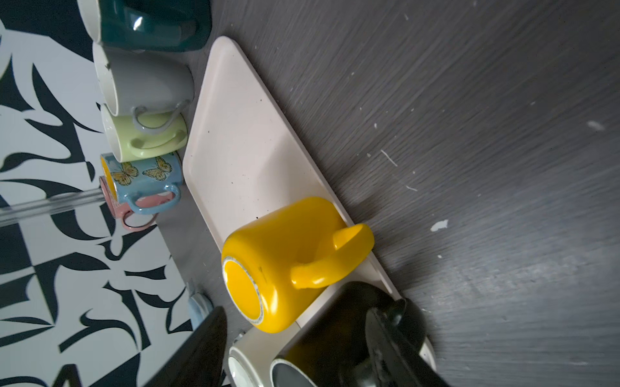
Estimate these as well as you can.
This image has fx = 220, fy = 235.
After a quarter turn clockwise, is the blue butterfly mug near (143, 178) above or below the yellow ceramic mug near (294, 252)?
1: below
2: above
2: above
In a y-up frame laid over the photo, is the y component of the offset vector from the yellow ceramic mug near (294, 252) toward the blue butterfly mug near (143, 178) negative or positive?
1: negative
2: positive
2: positive
